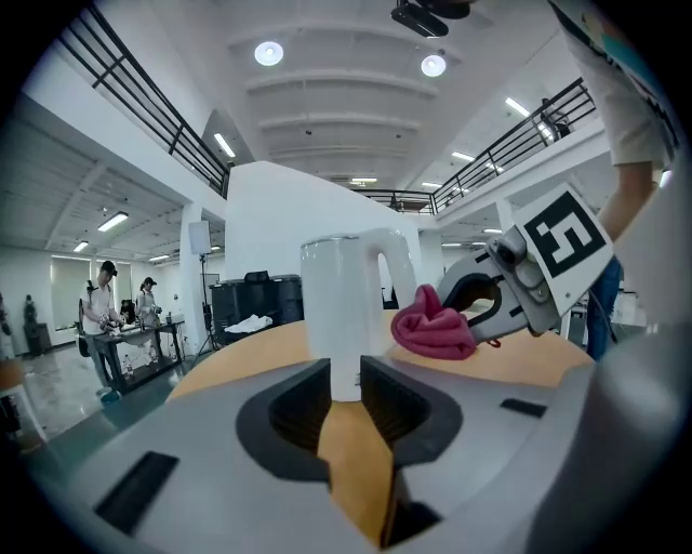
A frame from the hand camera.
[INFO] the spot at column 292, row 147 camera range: 526 cm
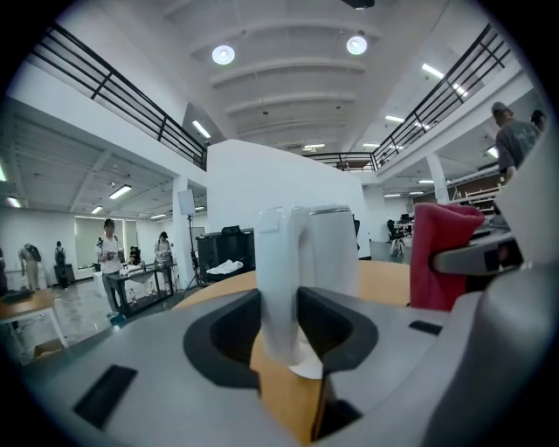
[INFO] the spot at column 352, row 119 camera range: 501 cm
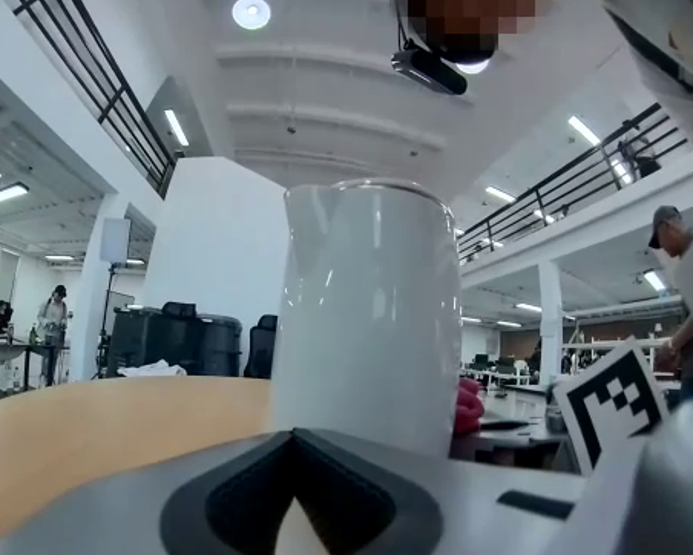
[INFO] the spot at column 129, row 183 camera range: 202 cm
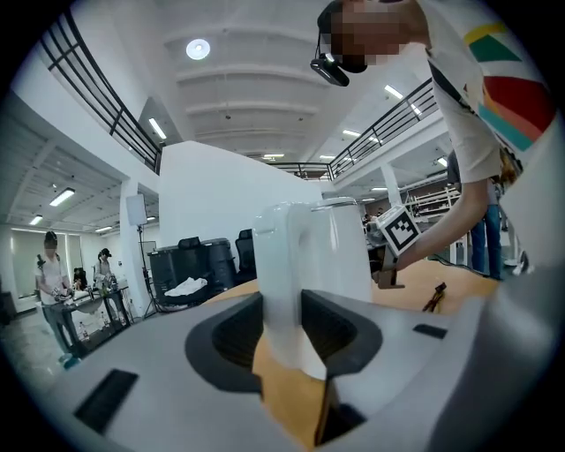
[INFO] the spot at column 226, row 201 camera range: 287 cm
